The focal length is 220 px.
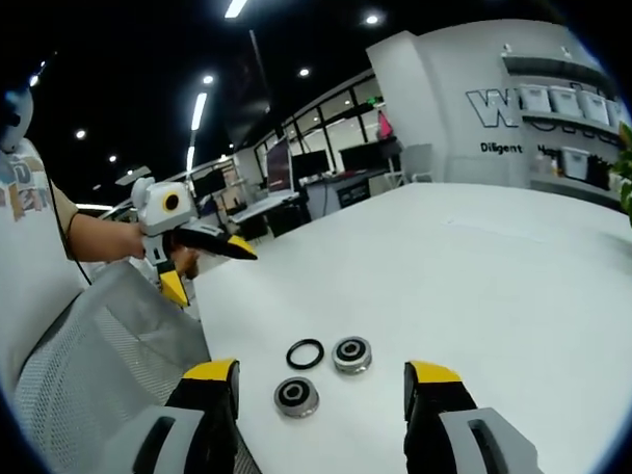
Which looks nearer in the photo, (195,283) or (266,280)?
(266,280)

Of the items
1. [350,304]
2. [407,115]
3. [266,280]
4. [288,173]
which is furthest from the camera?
[407,115]

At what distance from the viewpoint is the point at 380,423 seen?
0.426ft

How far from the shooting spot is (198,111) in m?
2.258

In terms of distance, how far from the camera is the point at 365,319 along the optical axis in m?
0.268

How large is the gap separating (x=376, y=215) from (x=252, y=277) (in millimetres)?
436

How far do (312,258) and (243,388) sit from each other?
1.102 feet

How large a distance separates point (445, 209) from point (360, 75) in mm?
2978

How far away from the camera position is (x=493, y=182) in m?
0.855

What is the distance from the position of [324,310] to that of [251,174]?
464.5cm

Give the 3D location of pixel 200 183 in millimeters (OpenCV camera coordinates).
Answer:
(-1746, -833, 2926)

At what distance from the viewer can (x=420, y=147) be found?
2.017m

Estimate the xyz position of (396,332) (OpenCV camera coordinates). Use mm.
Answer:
(96, 112, 231)

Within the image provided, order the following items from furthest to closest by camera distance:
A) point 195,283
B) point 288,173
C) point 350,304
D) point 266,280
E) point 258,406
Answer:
point 288,173, point 195,283, point 266,280, point 350,304, point 258,406

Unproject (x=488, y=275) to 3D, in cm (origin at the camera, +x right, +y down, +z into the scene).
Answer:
(26.9, 5.6, 26.2)

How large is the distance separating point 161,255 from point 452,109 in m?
2.464

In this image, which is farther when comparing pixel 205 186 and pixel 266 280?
pixel 205 186

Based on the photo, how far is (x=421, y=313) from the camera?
9.70 inches

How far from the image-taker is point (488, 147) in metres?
1.531

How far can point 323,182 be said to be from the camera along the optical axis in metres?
2.210

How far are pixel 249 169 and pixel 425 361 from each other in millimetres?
4900

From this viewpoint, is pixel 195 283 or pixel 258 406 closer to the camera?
pixel 258 406

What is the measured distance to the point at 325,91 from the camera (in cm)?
299.7
